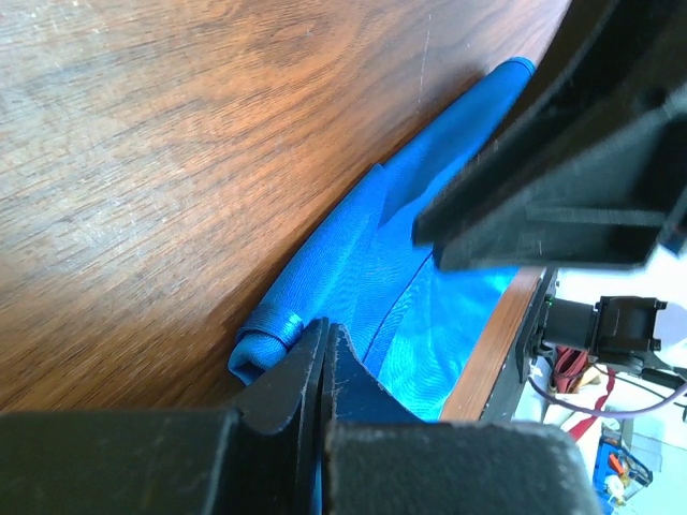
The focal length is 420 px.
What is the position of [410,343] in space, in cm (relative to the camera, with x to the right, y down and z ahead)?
(3.2, 4.4, 22.1)

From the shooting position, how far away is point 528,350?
1.736ft

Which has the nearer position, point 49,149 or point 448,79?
point 49,149

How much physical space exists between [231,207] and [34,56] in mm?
52

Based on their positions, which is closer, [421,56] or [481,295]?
[421,56]

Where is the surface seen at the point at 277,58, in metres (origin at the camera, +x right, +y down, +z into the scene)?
(-0.021, -0.058, 0.119)

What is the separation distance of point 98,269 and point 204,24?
0.062 meters

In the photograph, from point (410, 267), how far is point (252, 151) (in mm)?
107

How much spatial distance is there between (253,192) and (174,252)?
29 millimetres

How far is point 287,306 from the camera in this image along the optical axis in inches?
4.92

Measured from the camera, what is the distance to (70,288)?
0.277ft

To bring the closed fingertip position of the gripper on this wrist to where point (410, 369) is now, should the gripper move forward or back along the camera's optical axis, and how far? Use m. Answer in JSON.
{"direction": "forward", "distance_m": 0.075}

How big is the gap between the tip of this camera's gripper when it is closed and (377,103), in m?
0.091

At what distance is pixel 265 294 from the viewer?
5.07 inches

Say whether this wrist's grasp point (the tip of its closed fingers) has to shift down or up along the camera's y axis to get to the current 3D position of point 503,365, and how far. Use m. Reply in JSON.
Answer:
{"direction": "down", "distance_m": 0.091}

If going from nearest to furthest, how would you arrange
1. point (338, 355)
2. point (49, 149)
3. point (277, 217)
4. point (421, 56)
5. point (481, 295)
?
1. point (49, 149)
2. point (338, 355)
3. point (277, 217)
4. point (421, 56)
5. point (481, 295)

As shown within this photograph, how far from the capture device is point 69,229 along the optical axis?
0.083m

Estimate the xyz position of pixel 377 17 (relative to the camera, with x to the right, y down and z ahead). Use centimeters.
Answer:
(1.0, -9.1, 15.6)

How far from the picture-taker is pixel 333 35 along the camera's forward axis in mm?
137

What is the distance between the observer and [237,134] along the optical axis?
11.2cm

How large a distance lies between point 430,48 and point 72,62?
0.526 feet

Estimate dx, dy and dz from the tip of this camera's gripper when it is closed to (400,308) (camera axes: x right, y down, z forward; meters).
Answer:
(0.032, -0.002, 0.052)

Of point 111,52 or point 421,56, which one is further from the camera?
point 421,56

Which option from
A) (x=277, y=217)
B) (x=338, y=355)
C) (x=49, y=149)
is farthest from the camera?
(x=277, y=217)

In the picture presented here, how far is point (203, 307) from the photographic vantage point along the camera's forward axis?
0.113m

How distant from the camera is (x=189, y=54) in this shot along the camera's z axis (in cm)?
9.7

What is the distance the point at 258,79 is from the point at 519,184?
0.288ft
